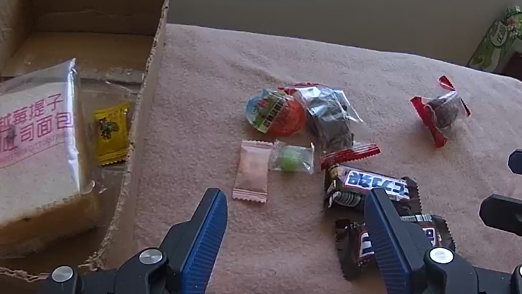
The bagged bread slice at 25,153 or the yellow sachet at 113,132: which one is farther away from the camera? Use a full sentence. From the camera's viewpoint, the farther of the bagged bread slice at 25,153 and the yellow sachet at 113,132 is the yellow sachet.
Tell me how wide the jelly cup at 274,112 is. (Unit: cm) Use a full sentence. To grasp the jelly cup at 274,112, the gripper must open about 4.7 cm.
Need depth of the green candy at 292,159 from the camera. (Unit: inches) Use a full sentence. From the lens, the green candy at 292,159 is about 8.3 in away.
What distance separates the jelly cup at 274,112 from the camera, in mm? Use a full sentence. In camera coordinates, the jelly cup at 274,112 has a depth of 236 mm.
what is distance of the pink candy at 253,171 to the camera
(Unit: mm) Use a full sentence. The camera is separated from the pink candy at 253,171 by 206 mm.
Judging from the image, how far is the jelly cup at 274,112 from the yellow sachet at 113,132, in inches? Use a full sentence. The distance of the jelly cup at 274,112 from the yellow sachet at 113,132 is about 4.6 in.
